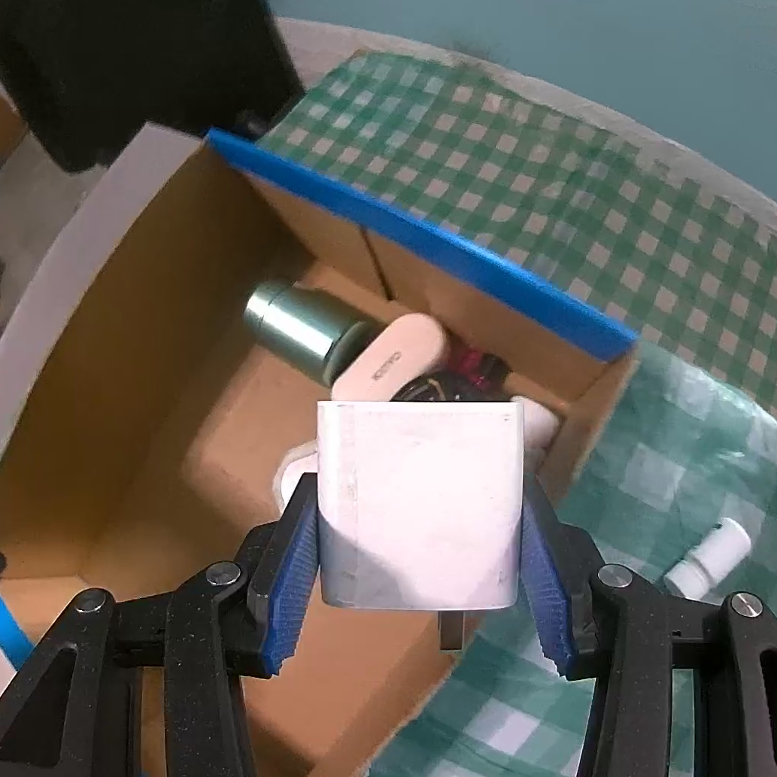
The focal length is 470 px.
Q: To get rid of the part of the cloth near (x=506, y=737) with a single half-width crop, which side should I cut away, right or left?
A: right
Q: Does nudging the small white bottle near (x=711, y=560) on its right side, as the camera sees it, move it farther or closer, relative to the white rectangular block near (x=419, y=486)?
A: closer
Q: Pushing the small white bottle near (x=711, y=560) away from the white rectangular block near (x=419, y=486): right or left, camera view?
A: right
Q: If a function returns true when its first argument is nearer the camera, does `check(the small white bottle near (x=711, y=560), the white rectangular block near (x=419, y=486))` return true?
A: no
